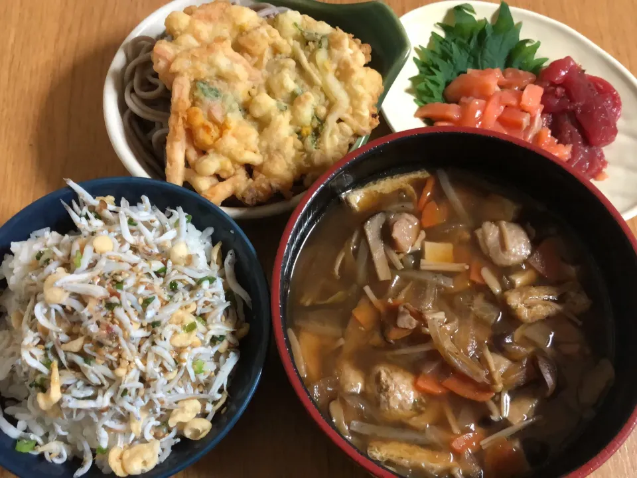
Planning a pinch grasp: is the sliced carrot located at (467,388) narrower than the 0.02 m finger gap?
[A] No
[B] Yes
[B]
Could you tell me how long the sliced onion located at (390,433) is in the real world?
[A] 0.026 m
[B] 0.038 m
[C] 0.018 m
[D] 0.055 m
[B]
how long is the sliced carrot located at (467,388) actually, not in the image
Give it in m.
0.023 m
